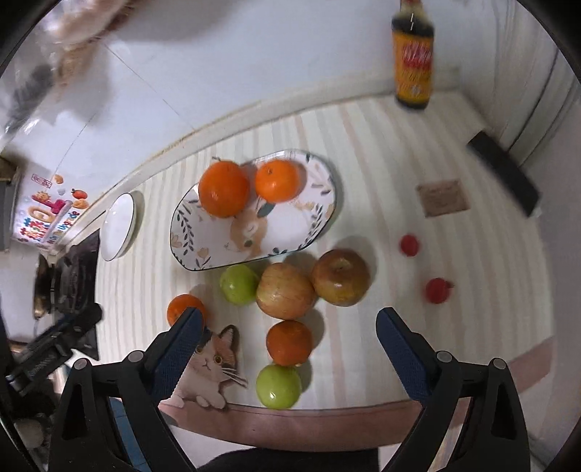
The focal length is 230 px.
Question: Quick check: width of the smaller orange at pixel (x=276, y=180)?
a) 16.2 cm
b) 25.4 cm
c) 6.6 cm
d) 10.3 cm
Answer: c

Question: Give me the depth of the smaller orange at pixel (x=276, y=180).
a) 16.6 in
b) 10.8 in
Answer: b

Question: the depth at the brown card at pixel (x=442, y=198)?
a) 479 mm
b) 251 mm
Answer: b

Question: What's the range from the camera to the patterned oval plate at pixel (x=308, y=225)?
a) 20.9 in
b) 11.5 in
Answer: b

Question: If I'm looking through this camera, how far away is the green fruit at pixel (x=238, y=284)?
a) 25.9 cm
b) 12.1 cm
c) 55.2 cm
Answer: a

